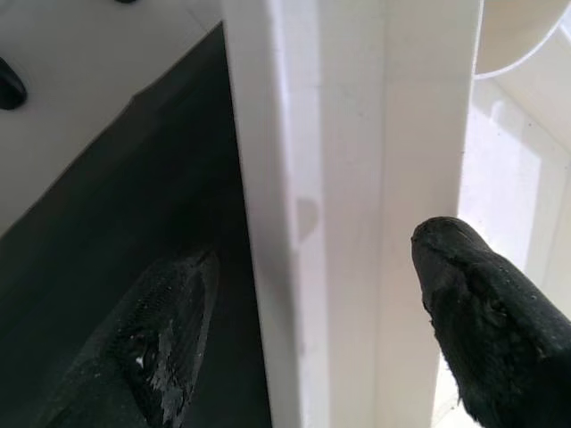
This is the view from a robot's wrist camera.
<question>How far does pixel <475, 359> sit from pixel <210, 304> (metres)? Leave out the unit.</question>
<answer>0.061</answer>
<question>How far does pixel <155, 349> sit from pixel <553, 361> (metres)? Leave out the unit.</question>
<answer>0.064</answer>
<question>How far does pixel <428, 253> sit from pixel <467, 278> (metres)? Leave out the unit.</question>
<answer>0.017</answer>
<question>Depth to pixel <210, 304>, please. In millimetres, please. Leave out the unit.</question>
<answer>93</answer>
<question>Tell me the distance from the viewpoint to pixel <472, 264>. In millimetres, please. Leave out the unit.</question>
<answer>70</answer>
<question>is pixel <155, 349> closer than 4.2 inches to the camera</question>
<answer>yep</answer>
